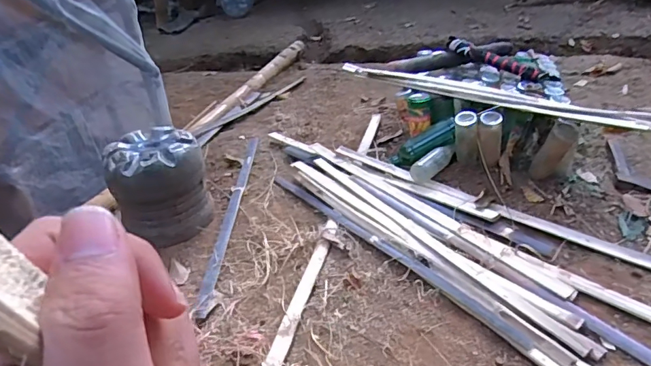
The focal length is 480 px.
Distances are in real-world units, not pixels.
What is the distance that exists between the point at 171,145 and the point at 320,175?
43.6cm

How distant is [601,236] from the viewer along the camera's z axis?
1131 millimetres

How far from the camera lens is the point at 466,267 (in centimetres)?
103.7

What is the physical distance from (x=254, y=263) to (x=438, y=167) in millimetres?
567

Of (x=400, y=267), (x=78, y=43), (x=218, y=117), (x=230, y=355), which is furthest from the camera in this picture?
(x=218, y=117)

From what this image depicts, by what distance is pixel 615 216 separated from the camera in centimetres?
117.7

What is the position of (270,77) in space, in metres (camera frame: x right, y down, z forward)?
(-0.276, -0.530, 2.394)

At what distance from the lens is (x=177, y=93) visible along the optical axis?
105.25 inches

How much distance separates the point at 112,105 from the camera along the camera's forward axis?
1.895 metres

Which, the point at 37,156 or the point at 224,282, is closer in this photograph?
the point at 224,282

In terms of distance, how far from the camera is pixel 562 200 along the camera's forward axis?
1.256 m

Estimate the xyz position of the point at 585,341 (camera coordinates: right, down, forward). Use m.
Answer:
(0.475, 0.290, 0.858)

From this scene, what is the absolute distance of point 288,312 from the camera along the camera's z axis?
99.6cm

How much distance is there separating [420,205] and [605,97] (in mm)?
1142

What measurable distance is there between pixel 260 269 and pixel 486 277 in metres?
0.512

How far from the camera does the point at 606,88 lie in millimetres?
1953

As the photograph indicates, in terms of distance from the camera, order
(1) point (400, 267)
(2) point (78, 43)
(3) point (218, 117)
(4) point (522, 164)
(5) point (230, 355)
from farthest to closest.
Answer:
1. (3) point (218, 117)
2. (2) point (78, 43)
3. (4) point (522, 164)
4. (1) point (400, 267)
5. (5) point (230, 355)

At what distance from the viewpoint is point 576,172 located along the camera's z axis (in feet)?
4.458

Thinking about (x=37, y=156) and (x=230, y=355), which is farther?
(x=37, y=156)

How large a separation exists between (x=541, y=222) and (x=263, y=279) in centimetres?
68.6

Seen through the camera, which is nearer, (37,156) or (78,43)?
(37,156)

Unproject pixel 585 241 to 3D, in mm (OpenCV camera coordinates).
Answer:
(605, 137, 1095)

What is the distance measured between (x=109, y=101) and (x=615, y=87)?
6.736ft
